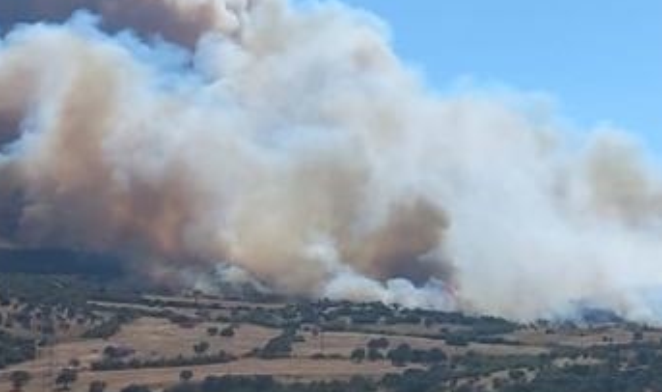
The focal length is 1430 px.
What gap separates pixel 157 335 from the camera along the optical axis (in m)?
74.0

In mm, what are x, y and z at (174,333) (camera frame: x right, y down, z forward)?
(-7995, 7041, 74532)

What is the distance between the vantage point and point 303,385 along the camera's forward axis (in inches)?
2136

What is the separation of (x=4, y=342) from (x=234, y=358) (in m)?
11.5

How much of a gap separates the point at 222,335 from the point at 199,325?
374 cm

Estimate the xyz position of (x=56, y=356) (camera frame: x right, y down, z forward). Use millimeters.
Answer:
(-12519, 7343, 66904)

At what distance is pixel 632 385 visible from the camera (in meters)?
50.0

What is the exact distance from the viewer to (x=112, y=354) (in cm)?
6748

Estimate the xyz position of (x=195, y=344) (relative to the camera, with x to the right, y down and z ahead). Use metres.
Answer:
(-6.53, 7.22, 70.35)

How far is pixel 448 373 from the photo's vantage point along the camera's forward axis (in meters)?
57.5

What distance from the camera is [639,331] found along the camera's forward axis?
245 feet

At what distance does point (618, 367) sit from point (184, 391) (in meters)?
17.4

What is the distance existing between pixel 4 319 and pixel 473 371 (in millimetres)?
29283

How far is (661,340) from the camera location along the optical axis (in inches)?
2643

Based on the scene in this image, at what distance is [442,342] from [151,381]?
19.9 metres

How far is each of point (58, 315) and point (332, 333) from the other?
1488cm

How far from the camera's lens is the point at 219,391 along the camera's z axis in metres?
53.0

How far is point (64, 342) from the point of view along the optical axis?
71957mm
